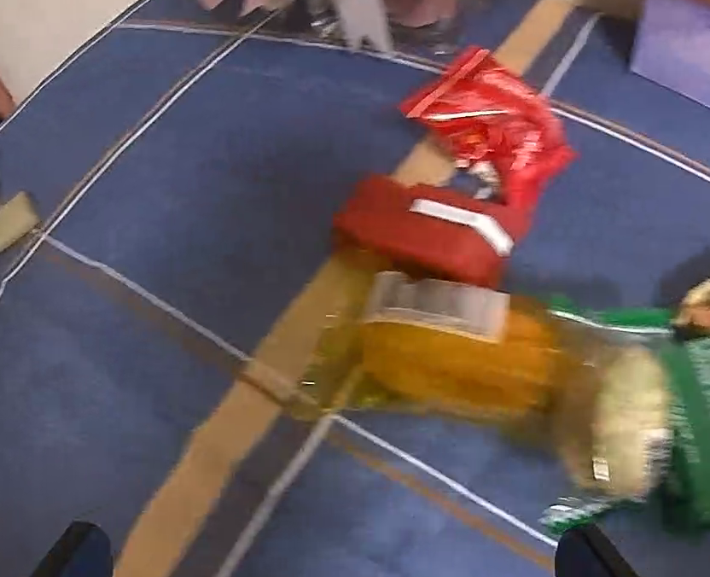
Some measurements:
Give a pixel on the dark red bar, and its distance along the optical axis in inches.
(432, 230), 9.0in
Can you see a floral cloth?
Nope.
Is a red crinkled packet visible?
Yep.
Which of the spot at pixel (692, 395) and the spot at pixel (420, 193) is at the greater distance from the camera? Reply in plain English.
the spot at pixel (420, 193)
